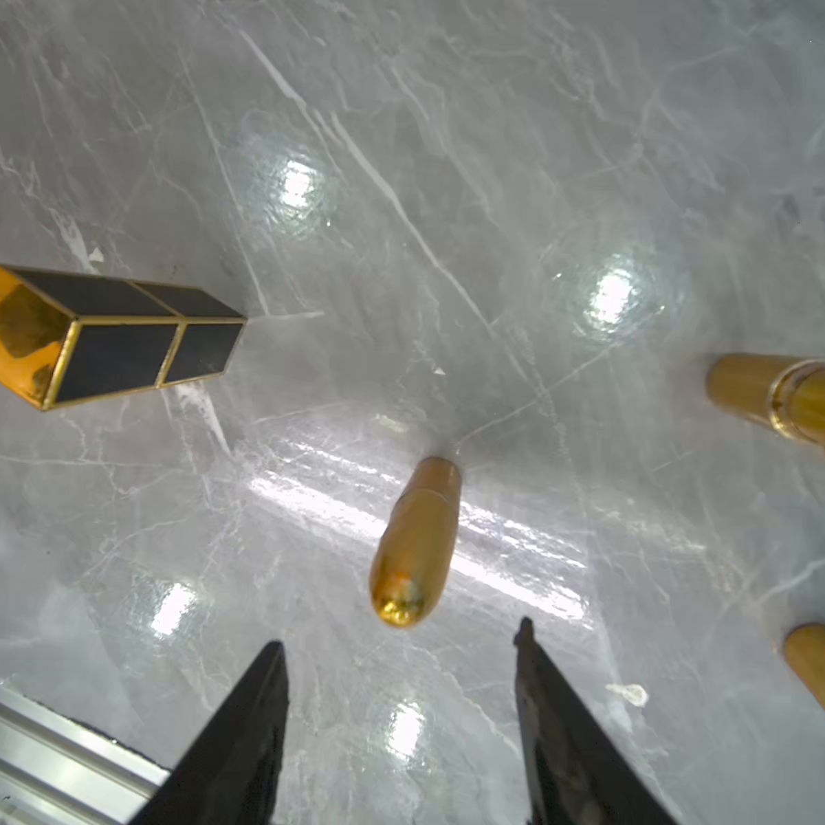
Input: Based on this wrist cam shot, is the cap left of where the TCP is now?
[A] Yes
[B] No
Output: [A]
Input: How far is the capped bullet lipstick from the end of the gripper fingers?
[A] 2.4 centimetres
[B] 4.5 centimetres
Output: [A]
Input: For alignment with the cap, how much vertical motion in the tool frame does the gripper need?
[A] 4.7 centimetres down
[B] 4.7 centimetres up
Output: [B]
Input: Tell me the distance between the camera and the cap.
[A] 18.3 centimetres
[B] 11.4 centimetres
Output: [B]
